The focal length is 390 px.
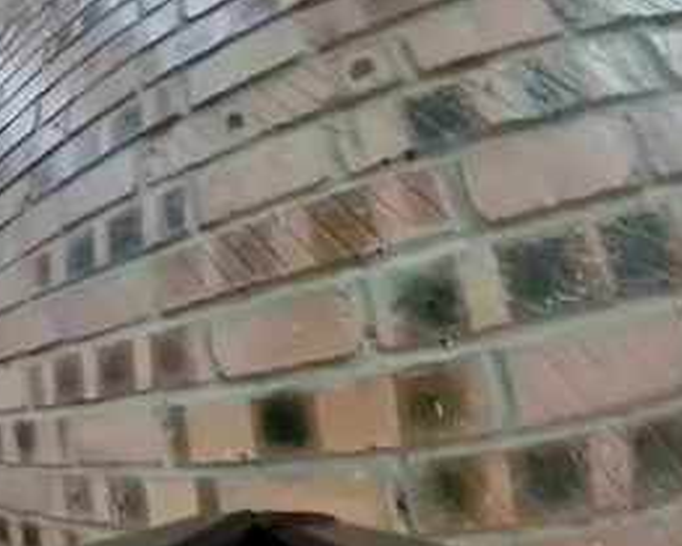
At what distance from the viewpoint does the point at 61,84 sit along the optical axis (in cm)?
41.7

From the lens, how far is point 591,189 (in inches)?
9.36

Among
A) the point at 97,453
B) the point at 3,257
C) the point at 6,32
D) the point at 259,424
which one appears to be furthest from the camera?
the point at 6,32

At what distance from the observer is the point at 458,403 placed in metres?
0.231

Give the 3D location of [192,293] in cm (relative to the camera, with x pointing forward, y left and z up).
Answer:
(29.4, 11.6, -1.5)

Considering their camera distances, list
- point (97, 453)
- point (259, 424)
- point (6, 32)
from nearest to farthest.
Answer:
point (259, 424) → point (97, 453) → point (6, 32)

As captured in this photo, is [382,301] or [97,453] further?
[97,453]

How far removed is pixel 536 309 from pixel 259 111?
0.251 m

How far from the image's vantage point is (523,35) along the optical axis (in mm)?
269

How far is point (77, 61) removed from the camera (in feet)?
1.365

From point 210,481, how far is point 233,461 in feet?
0.092

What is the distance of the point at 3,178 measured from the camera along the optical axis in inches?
16.50

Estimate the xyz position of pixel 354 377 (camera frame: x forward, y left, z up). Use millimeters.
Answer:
(250, -10, -67)

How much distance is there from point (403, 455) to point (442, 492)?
0.033 m

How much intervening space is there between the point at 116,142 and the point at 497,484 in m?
0.438

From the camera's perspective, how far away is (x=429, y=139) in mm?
271

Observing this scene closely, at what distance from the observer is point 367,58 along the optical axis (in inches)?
11.70

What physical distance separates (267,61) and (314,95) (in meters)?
0.065

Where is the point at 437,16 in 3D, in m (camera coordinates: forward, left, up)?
(0.290, -0.081, 0.198)

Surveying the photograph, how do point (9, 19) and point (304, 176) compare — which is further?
point (9, 19)

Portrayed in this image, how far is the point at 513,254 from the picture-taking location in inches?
9.54

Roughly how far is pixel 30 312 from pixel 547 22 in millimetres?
550

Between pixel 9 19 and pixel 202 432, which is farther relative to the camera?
pixel 9 19
